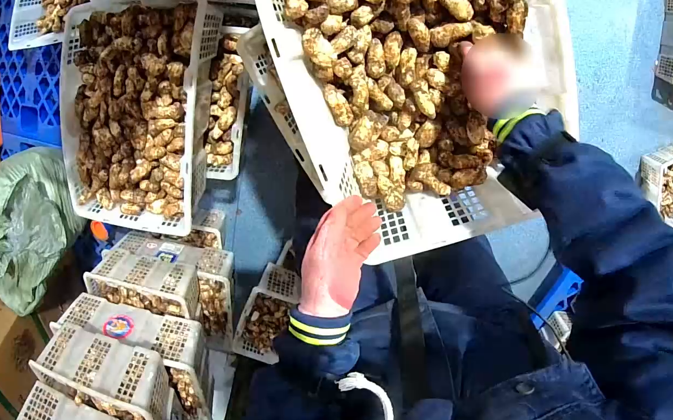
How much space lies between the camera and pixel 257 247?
4.015ft

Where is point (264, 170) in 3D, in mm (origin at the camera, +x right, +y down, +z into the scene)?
(-243, -135, 1104)

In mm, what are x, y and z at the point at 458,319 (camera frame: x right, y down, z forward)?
(169, 156, 432)

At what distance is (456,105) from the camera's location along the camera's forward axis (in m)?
0.482

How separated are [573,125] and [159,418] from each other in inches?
34.67

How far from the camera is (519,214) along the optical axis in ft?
1.428

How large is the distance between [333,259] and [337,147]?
187 millimetres

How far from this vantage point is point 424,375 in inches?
14.04

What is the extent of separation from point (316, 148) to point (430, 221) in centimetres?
20.4

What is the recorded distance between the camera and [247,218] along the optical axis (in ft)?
3.846

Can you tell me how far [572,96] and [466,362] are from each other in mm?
377

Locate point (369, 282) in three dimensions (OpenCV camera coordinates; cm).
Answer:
(5.8, 13.3, 60.3)

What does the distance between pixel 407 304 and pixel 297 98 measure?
0.316 metres

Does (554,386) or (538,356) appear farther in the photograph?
(538,356)

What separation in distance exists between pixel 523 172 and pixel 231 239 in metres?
1.075

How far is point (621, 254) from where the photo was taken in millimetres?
222

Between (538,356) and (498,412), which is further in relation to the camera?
(538,356)

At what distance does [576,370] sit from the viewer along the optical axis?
18.3 cm

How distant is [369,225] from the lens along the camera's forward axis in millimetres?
410

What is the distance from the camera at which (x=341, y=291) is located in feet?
1.223
